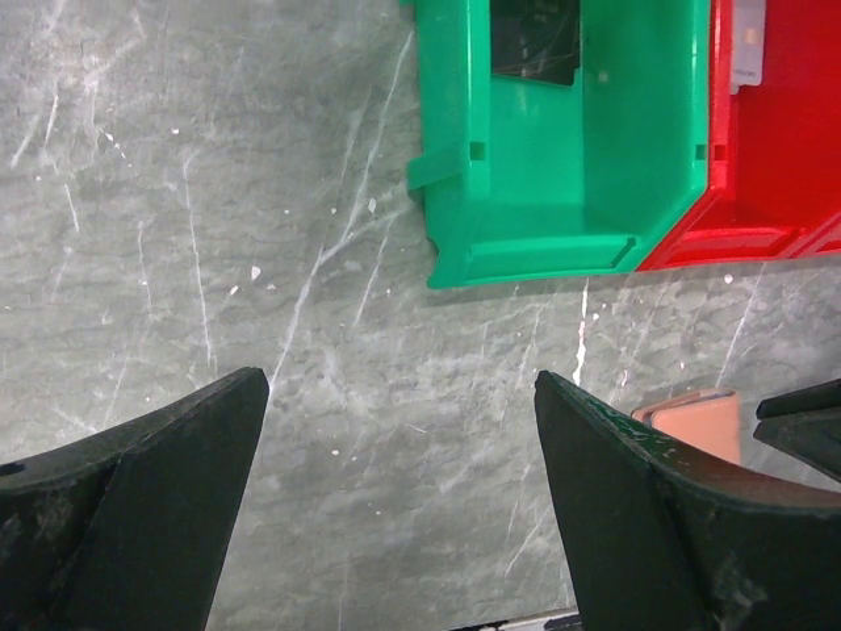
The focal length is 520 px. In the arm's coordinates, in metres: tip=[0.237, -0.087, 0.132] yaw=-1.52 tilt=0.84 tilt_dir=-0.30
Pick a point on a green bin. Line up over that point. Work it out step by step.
Green bin: pixel (544, 180)
Spot straight below the gripper: (339, 333)
Gap right in the image: about 0.119 m
Gap up in the image: about 0.083 m
Image right, in the arm's axes = (cos(yaw), sin(yaw)) = (cos(-1.52), sin(-1.52)) = (0.051, -0.999)
Image up, in the arm's axes = (-sin(yaw), cos(yaw)) = (0.999, 0.051)
Move = gap right * image right + gap up * image up = 0.119 * (0.051, -0.999) + 0.083 * (0.999, 0.051) = (0.089, -0.115) m
Goal = tip + move = (0.237, -0.087) + (0.089, -0.115) = (0.326, -0.202) m
Distance to move = sqrt(0.089^2 + (-0.115)^2) = 0.145 m
Lined up to begin with (within 0.02 m)? 0.145 >= 0.02, so no
